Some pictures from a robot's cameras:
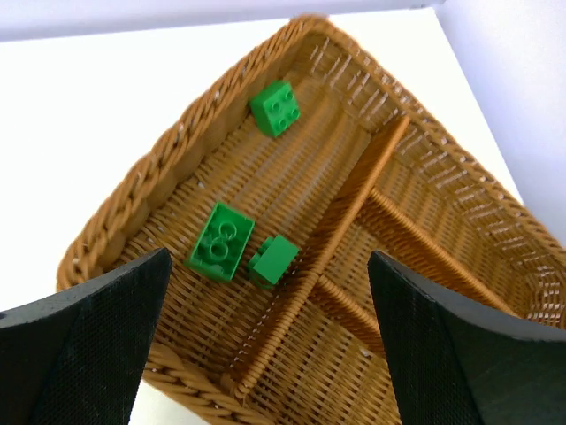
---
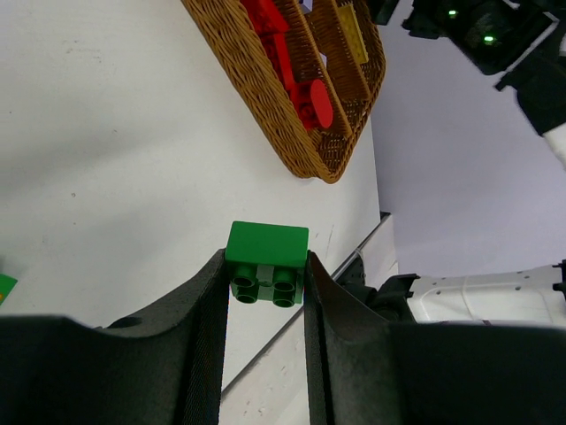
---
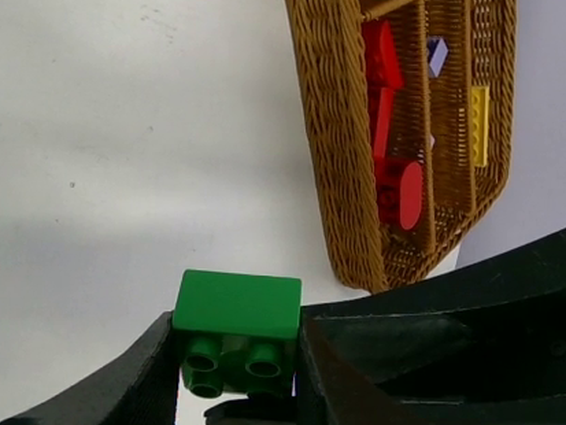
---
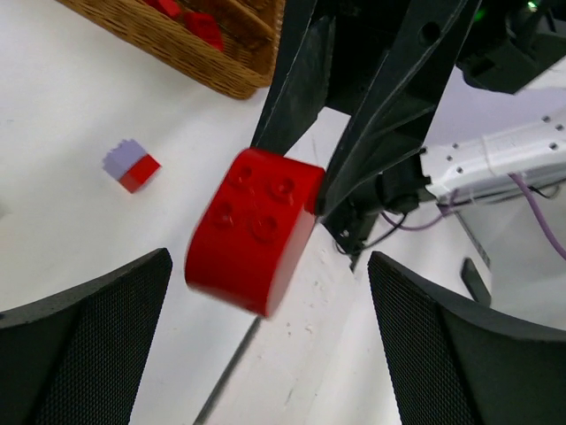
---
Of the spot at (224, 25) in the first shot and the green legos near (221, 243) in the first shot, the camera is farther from the spot at (224, 25) in the first shot.
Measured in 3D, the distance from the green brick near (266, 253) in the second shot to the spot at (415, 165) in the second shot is 27 inches.
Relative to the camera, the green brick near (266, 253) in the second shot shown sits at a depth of 5 inches.
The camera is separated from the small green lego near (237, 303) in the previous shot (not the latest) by 5 inches.
